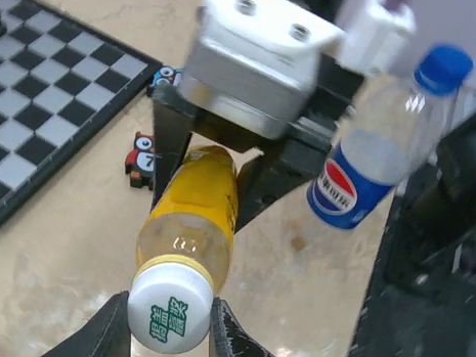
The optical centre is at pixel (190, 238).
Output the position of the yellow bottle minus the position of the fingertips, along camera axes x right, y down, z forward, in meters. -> 0.006, -0.023, 0.014
